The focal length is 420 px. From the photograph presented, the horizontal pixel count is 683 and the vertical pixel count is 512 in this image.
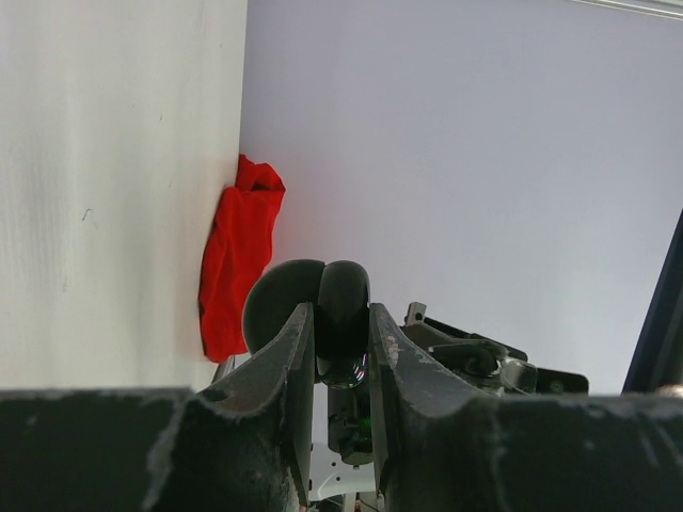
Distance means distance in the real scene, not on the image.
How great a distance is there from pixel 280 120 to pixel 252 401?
0.73 m

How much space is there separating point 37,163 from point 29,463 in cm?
17.4

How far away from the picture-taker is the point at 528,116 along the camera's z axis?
775 mm

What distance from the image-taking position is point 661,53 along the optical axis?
0.77m

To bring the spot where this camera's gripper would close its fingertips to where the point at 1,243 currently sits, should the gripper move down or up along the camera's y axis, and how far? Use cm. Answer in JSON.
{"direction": "up", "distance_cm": 2.3}

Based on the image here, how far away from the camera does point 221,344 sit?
53.5 cm

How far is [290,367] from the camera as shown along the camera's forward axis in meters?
0.09

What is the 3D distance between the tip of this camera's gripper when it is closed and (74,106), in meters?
0.15

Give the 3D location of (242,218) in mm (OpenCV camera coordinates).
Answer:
(-141, -49, 557)

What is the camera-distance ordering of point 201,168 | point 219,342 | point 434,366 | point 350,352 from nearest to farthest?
point 434,366
point 350,352
point 201,168
point 219,342

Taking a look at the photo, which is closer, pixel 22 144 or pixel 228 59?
pixel 22 144

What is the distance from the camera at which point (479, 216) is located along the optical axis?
814 millimetres

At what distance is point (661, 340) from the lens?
161.2 cm

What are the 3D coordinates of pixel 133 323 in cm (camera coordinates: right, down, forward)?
(-14.8, 4.8, 28.6)

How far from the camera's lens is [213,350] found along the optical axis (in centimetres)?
53.8

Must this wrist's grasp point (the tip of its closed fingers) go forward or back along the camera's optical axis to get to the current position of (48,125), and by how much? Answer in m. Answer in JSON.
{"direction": "forward", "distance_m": 0.020}

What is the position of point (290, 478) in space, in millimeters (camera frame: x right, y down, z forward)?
(-8, 33, 60)

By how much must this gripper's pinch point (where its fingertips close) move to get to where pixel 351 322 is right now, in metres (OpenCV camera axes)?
(0.003, 0.003, -0.013)

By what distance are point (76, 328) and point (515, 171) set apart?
0.78m

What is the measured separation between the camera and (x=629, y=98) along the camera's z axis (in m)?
0.78

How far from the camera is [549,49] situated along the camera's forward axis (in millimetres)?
748

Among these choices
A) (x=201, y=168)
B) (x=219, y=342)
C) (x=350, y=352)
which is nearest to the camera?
(x=350, y=352)

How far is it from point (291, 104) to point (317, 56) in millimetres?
92

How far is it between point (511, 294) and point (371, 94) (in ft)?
1.61

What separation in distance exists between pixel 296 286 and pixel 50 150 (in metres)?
0.12

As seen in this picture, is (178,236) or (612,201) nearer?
(178,236)

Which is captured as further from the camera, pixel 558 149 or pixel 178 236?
pixel 558 149
